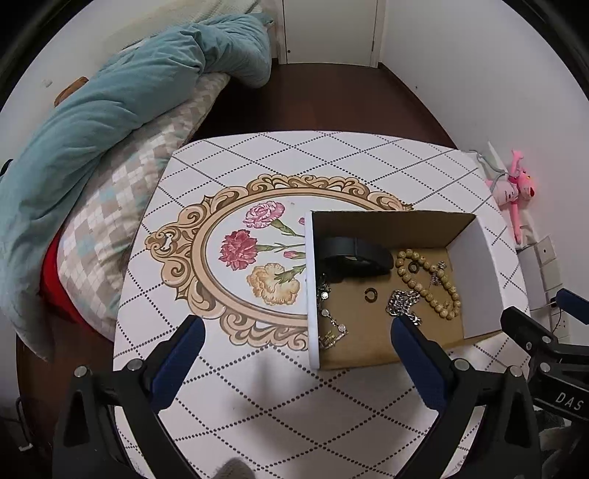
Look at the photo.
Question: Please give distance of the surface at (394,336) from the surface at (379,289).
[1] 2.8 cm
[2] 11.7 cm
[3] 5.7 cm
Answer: [2]

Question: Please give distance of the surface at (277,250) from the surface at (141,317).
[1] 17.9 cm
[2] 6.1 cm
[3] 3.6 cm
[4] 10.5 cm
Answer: [1]

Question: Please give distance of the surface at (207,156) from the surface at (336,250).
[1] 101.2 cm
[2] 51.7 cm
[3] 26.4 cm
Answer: [3]

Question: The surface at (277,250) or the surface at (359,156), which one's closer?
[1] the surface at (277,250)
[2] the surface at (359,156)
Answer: [1]

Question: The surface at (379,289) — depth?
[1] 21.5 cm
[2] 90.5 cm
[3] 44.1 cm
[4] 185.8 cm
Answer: [1]

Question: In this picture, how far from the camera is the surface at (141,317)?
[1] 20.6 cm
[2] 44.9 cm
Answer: [1]

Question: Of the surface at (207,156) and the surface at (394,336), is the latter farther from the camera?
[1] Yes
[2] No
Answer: [2]

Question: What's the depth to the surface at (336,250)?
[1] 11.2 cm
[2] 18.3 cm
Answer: [2]

